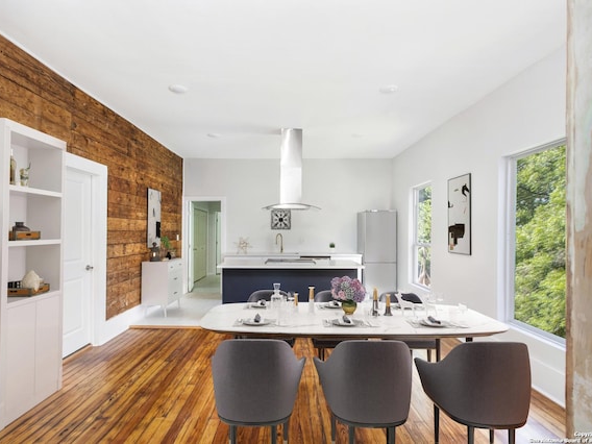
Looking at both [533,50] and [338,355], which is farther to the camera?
[533,50]

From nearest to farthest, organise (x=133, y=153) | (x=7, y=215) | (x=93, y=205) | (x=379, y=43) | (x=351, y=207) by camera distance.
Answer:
(x=7, y=215) < (x=379, y=43) < (x=93, y=205) < (x=133, y=153) < (x=351, y=207)

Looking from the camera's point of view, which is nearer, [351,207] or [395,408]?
[395,408]

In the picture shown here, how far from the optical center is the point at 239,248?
22.4 ft

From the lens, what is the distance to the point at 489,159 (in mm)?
3544

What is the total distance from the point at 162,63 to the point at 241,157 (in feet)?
13.0

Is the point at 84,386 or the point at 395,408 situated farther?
the point at 84,386

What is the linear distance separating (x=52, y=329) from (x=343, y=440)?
2292 mm

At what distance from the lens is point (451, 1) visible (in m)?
2.16

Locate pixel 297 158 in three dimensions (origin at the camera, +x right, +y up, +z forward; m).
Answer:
(0.02, 0.91, 4.93)

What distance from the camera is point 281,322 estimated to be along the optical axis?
7.51 feet

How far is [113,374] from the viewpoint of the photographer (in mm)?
3056

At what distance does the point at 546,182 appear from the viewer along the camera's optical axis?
9.72 ft

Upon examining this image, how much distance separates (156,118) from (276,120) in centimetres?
154

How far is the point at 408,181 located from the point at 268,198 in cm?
269

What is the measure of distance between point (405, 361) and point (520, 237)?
2255 millimetres

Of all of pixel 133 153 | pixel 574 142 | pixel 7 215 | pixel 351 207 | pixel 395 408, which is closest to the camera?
pixel 574 142

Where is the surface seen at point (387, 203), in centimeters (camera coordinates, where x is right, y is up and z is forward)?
(185, 37, 704)

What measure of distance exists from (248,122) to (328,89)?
1.44 meters

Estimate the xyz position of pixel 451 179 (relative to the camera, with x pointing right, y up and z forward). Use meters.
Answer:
(1.95, 0.53, 4.36)

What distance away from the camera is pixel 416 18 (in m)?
2.31

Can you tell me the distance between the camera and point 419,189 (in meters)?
5.88

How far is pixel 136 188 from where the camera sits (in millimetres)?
4711
